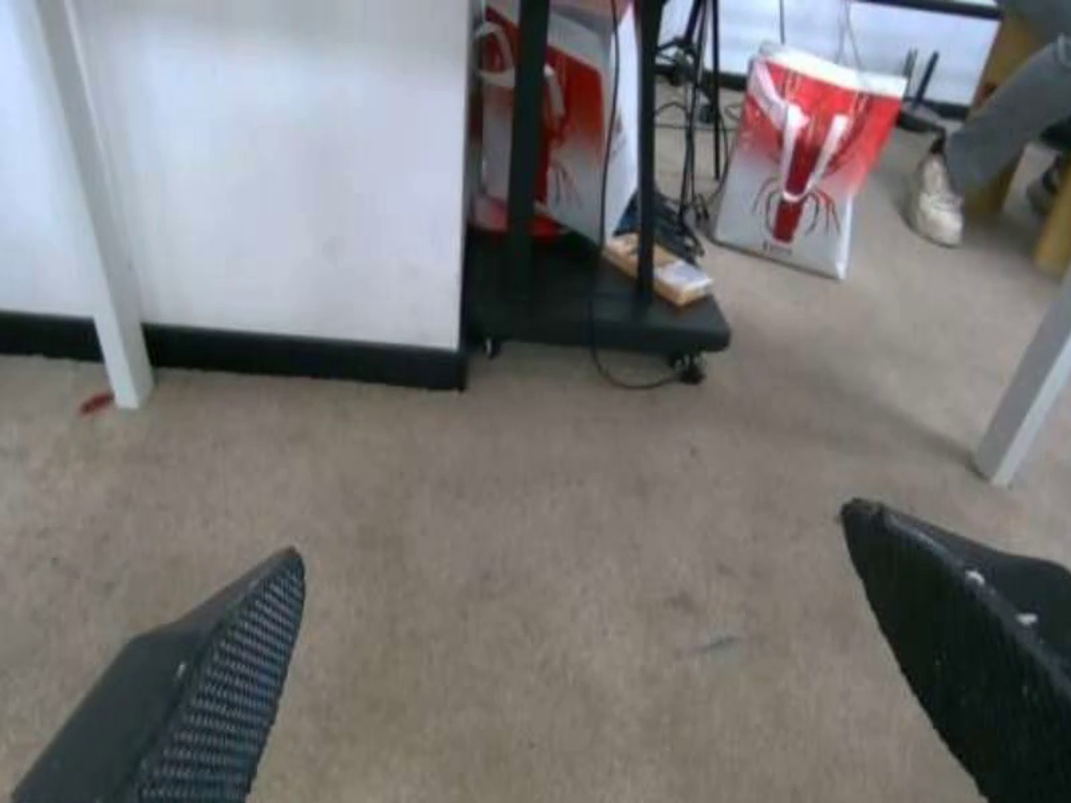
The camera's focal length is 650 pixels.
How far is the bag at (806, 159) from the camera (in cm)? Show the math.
Real size ≈ 26.0 cm
Edges: (736, 140), (867, 177)
Apparent size = √((867 − 736)² + (177 − 140)²) = 136 px
Distance from the camera = focal length × real size / apparent size = 650 × 26.0 / 136 = 124.3 cm
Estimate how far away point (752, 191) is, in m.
1.378
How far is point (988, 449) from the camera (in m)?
0.944
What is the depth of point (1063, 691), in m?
0.072
